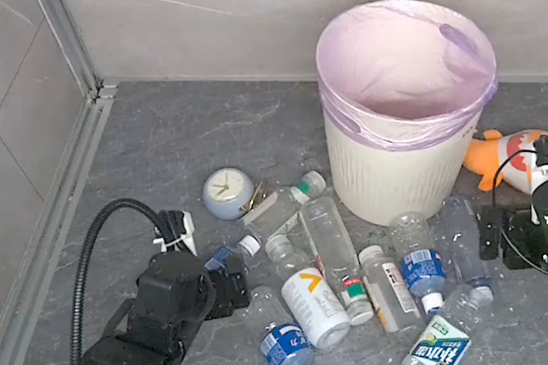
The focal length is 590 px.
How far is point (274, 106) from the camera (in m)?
1.187
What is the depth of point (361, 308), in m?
0.883
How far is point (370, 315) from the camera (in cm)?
88.2
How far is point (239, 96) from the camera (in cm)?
120.7
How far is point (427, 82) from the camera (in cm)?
101.1
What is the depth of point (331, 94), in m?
0.809
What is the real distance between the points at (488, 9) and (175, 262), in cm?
77.2
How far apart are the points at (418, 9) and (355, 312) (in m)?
0.477
